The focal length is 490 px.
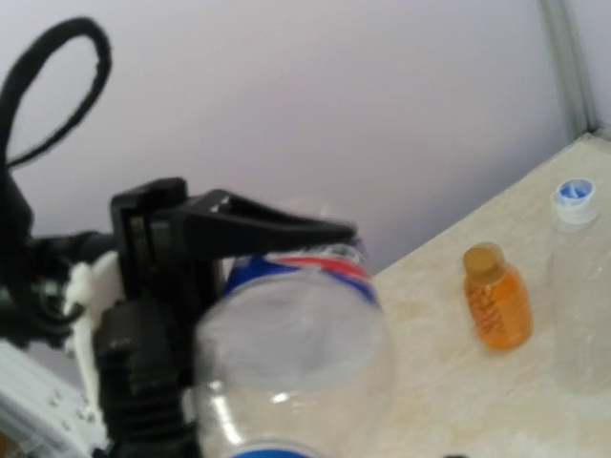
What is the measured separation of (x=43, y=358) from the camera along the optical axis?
66.1 centimetres

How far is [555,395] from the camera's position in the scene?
426 millimetres

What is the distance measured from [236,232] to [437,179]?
1.858 ft

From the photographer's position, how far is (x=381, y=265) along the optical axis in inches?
29.09

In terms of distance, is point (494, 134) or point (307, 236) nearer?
point (307, 236)

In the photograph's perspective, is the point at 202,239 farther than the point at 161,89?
No

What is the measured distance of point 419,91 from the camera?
634 millimetres

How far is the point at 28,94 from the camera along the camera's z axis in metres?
0.498

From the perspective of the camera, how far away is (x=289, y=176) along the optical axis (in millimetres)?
635

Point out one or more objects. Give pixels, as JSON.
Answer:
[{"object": "blue-labelled bottle", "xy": [296, 334]}, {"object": "clear capped bottle", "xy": [579, 305]}]

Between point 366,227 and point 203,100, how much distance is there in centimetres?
29.4

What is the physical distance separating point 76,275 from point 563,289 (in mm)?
354

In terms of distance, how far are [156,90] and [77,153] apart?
12.0 centimetres

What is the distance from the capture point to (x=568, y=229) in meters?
0.336

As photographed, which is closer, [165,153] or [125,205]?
[125,205]

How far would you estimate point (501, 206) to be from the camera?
0.668 m

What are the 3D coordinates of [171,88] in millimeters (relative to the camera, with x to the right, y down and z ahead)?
(-150, -164, 544)

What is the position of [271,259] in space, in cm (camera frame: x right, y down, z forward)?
(-1.1, 1.2, 19.1)
